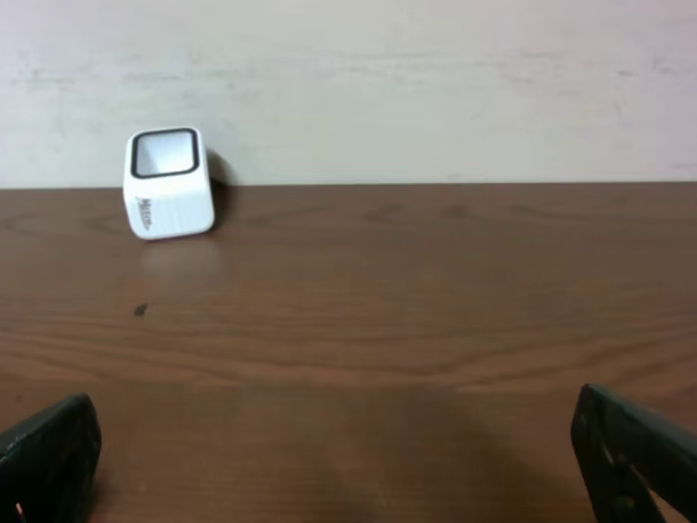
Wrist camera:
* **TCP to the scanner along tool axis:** 15 inches
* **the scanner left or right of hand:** Left
